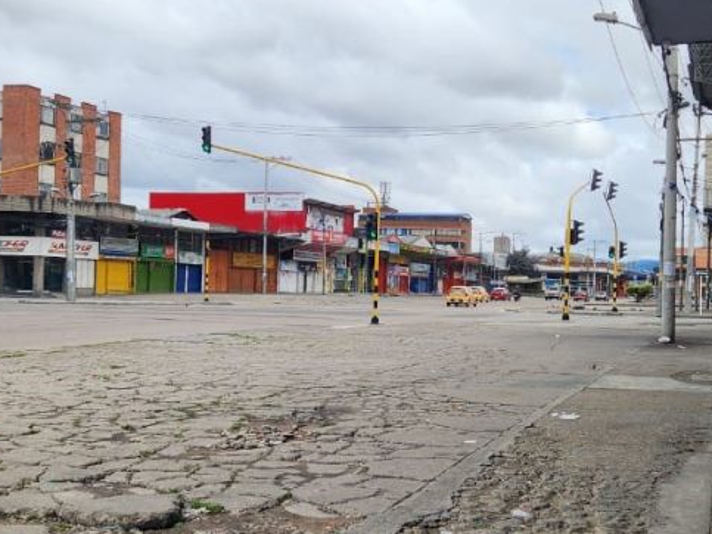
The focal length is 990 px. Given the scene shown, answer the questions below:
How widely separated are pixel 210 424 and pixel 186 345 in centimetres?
1050

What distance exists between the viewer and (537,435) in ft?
28.6

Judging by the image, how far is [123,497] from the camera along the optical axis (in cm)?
603

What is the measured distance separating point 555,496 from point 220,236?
71142 millimetres

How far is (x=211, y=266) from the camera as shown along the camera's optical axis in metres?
76.0

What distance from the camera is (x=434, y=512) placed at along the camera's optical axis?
5831 millimetres

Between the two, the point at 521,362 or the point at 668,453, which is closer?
the point at 668,453

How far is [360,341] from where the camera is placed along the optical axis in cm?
2208

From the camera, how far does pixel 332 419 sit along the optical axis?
9.65 m

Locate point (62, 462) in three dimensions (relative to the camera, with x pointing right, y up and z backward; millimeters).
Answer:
(-2106, -1403, -7166)

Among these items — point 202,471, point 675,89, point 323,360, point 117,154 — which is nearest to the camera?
point 202,471

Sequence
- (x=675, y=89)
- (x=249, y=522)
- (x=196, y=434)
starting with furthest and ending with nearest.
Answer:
(x=675, y=89) → (x=196, y=434) → (x=249, y=522)

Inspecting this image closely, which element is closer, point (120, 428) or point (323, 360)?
point (120, 428)

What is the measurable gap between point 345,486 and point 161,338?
15.7m

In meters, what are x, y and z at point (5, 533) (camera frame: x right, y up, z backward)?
(-1.84, -1.39, -5.24)

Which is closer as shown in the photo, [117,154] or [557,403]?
[557,403]

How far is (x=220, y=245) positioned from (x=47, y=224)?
68.3 feet

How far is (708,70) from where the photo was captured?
21.7m

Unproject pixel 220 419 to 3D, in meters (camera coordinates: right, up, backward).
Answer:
(-1.29, -1.45, -9.46)

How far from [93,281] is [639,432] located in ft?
179

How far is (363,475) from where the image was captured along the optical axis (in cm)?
696

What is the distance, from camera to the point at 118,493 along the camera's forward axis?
6.16 meters

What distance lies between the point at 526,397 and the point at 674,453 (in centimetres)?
392
